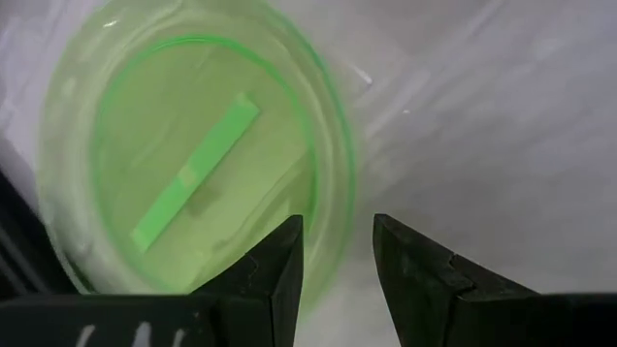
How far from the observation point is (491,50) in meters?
0.117

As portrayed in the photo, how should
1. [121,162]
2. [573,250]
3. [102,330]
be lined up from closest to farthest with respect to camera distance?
[102,330], [573,250], [121,162]

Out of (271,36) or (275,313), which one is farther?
(271,36)

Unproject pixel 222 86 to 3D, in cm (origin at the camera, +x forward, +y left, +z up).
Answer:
(15.2, 4.1, 4.2)

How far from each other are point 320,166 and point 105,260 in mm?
146

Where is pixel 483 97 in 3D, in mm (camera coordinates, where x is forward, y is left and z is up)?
(119, -67, 29)

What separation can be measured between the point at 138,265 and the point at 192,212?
5.1cm

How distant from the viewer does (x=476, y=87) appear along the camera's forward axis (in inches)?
4.72

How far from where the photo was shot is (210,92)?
0.154 metres

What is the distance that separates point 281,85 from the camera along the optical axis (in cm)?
14.3

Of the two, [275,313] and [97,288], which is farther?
[97,288]

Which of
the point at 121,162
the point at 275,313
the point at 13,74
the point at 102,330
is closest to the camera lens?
the point at 102,330

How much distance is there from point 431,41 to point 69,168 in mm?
211

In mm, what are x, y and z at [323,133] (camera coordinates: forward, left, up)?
(140, -7, 18)

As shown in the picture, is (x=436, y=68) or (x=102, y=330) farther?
(x=436, y=68)

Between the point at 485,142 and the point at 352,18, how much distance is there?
0.074m

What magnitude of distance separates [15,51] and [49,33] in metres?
0.033

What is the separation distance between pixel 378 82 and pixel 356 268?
0.082 meters

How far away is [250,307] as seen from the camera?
1.85 inches

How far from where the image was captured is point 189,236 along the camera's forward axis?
0.165 m

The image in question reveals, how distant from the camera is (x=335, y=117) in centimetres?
13.8

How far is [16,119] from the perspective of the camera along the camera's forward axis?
0.205 meters

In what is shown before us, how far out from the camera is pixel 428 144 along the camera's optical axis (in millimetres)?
127
